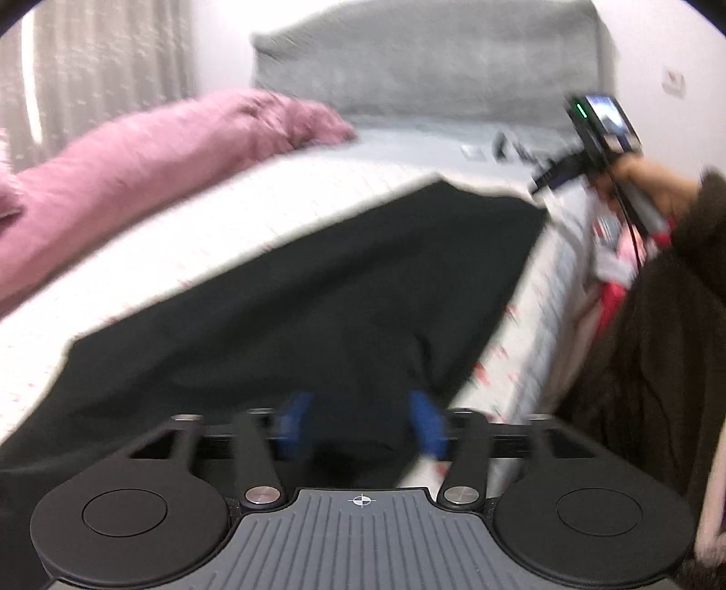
Operator: Depth of the cherry-print sheet near column 218, row 223 from the viewer, in cm? Reply in plain English.
Robot: Close to 49.5 cm.
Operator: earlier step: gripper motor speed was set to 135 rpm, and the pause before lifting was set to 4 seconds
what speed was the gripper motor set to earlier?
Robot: it was set to 135 rpm.
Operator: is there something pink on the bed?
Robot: yes, there is
Operator: Which is at a greater distance from the camera, the surface at column 315, row 329 or the surface at column 238, row 166? Reply in plain English.
Robot: The surface at column 238, row 166 lies farther out.
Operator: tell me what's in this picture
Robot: a gripper faces a bed with a black piece of cloth or clothing spread out on it, while someone on the right holds another gripper-like device at the far end of the cloth.
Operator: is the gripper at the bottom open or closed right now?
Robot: it's open
